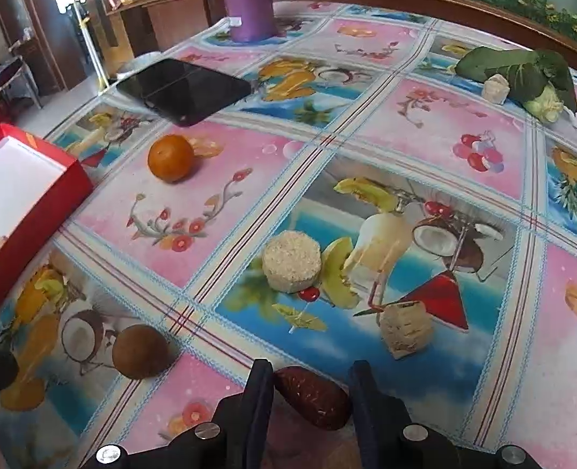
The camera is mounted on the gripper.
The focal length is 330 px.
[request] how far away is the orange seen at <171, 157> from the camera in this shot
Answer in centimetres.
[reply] 19.8 cm.
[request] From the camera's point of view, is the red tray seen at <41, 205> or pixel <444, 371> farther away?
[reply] The red tray seen at <41, 205>.
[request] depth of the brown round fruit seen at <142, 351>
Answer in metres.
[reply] 0.120 m.
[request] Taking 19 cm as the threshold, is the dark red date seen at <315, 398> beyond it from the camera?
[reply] No.
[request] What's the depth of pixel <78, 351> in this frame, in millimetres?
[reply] 142 mm.
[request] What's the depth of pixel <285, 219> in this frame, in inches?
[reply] 7.1 in.
